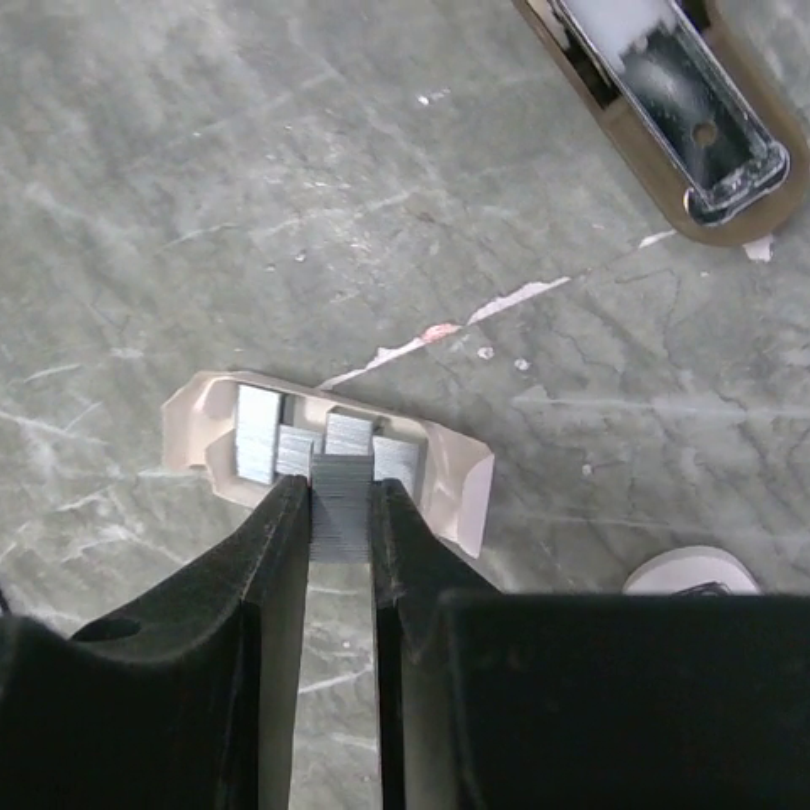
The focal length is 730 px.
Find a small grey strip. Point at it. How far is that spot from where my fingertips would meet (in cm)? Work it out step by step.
Where the fingertips would meet: at (342, 493), depth ≈ 14.9 cm
Small grey strip: at (340, 471), depth ≈ 14.4 cm
Forward = object depth - fingertip depth = 14.4 - 14.9 = -0.5 cm
Right of the fingertips ≈ 0.0 cm
Down from the fingertips ≈ -0.5 cm
Straight-line distance = √(forward² + right² + down²) = √((-0.5)² + 0.0² + (-0.5)²) = 0.7 cm
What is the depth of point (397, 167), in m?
0.17
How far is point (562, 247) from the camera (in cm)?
16.2
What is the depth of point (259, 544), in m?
0.10
